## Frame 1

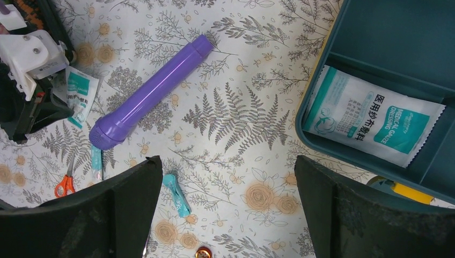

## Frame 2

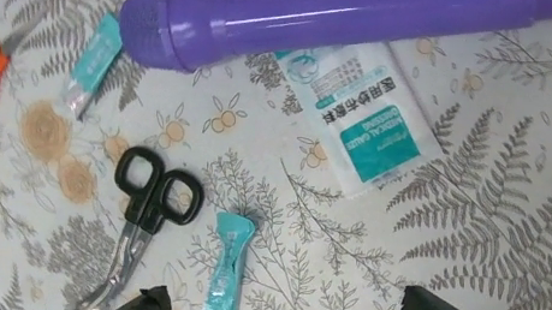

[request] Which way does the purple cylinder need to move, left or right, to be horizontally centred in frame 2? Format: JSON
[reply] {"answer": "right"}
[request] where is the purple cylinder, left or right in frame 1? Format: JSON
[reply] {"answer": "left"}
